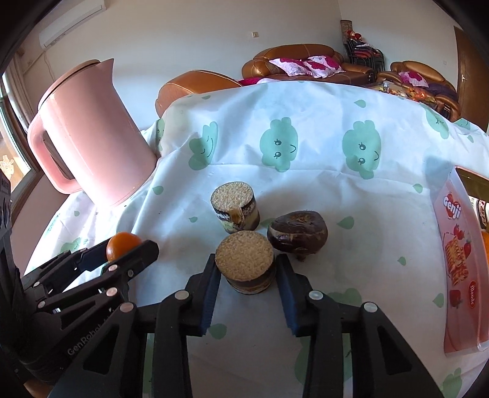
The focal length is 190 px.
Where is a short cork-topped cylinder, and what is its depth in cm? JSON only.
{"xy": [233, 202], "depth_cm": 13.6}
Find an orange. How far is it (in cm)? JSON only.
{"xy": [123, 242], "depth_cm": 12.1}
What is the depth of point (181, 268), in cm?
14.0
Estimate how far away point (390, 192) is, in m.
0.14
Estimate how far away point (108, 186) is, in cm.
21.4
